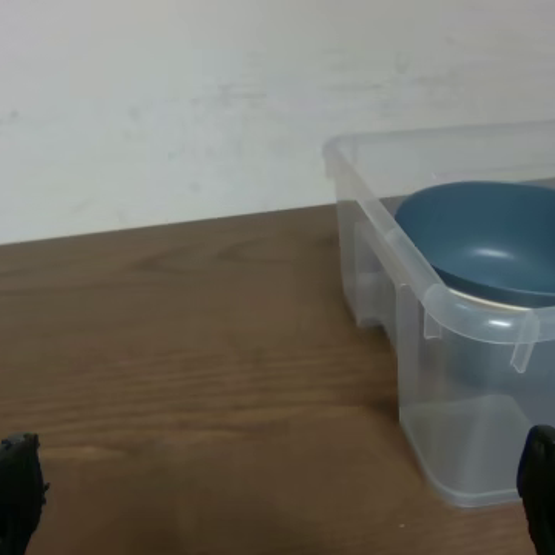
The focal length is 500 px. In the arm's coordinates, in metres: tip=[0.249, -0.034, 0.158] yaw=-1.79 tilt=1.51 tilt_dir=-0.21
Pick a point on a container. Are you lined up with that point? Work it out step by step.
Container: pixel (504, 370)
Where the gripper would land, going straight down: below the image
Error right in the image ≈ 0.093 m
Error up in the image ≈ 0.091 m
Image right, in the arm's axes = (cos(yaw), sin(yaw)) = (cos(-1.79), sin(-1.79)) = (-0.217, -0.976)
Image up, in the arm's axes = (-sin(yaw), cos(yaw)) = (0.976, -0.217)
Move = error right × image right + error up × image up = 0.093 × (-0.217, -0.976) + 0.091 × (0.976, -0.217) = (0.069, -0.111) m
Goal = tip + move = (0.249, -0.034) + (0.069, -0.111) = (0.318, -0.145) m
Distance to move = √(0.069² + (-0.111)²) = 0.131 m
Lined up (within 0.02 m)? 0.131 ≥ 0.02, so no
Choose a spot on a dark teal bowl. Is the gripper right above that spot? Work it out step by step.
Dark teal bowl: pixel (532, 247)
Where the gripper would land, going straight down: below the image
Error right in the image ≈ 0.204 m
Error up in the image ≈ 0.292 m
Image right, in the arm's axes = (cos(yaw), sin(yaw)) = (cos(-1.79), sin(-1.79)) = (-0.217, -0.976)
Image up, in the arm's axes = (-sin(yaw), cos(yaw)) = (0.976, -0.217)
Move = error right × image right + error up × image up = 0.204 × (-0.217, -0.976) + 0.292 × (0.976, -0.217) = (0.241, -0.262) m
Goal = tip + move = (0.249, -0.034) + (0.241, -0.262) = (0.490, -0.296) m
Distance to move = √(0.241² + (-0.262)²) = 0.356 m
Lined up (within 0.02 m)? 0.356 ≥ 0.02, so no
